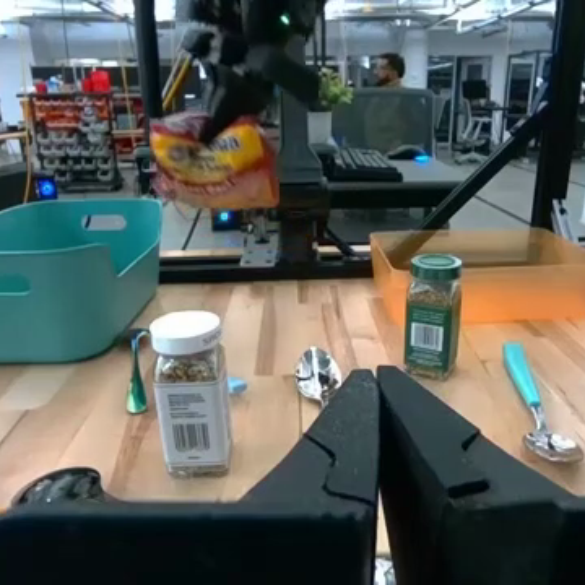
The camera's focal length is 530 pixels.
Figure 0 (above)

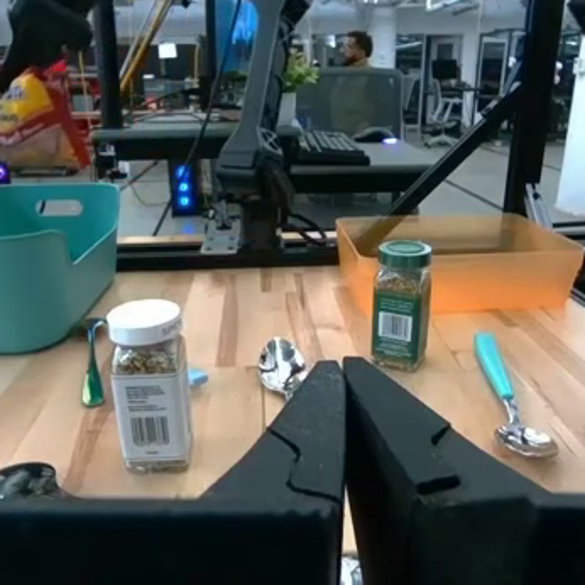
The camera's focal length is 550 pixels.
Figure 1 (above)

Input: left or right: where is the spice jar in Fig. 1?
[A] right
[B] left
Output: B
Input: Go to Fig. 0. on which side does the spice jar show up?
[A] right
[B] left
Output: B
